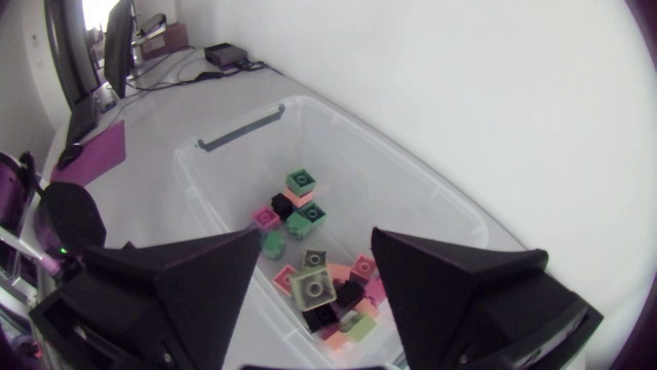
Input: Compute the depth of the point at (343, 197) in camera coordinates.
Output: around 12.8 inches
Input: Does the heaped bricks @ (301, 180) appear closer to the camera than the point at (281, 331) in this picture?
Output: no
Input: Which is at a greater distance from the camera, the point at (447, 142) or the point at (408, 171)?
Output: the point at (447, 142)
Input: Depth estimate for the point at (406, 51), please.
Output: around 16.3 inches
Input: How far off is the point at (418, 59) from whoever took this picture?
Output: around 15.8 inches
